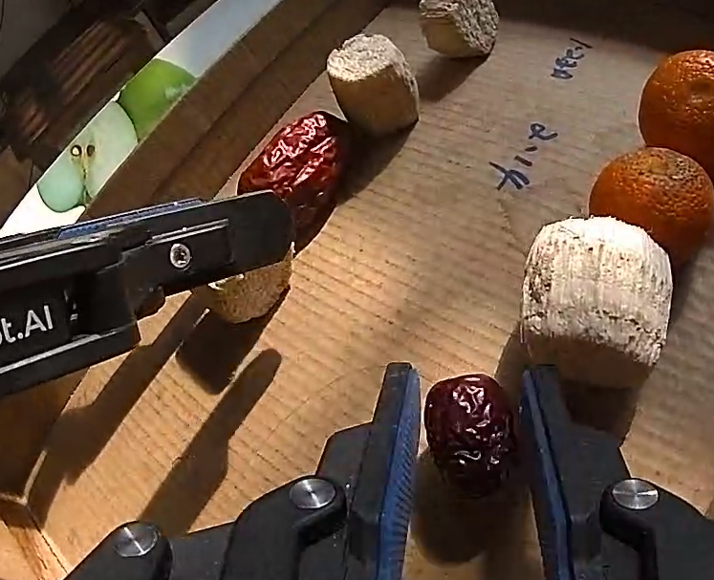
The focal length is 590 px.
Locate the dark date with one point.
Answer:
(470, 434)

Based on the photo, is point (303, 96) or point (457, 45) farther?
point (303, 96)

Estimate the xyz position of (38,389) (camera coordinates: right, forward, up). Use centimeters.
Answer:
(-11.7, 19.0, -3.8)

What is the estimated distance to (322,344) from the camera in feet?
0.547

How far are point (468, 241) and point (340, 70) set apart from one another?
0.222 ft

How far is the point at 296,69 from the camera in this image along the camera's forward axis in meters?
0.225

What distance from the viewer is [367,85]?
17.4 cm

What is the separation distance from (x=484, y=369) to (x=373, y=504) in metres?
0.072

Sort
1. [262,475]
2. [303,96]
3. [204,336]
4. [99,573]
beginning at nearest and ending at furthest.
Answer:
1. [99,573]
2. [262,475]
3. [204,336]
4. [303,96]

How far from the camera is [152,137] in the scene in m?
0.196

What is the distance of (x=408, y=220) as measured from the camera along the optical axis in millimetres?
175

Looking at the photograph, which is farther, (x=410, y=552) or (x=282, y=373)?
(x=282, y=373)

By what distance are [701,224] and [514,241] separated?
0.174 feet

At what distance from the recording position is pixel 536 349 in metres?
0.121

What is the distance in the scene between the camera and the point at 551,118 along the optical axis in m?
0.173

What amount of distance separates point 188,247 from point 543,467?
0.266ft

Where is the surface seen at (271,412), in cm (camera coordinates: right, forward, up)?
(-2.5, 16.3, -3.5)

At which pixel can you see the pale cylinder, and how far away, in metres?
(597, 300), 0.109 metres

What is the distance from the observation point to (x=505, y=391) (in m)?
0.139
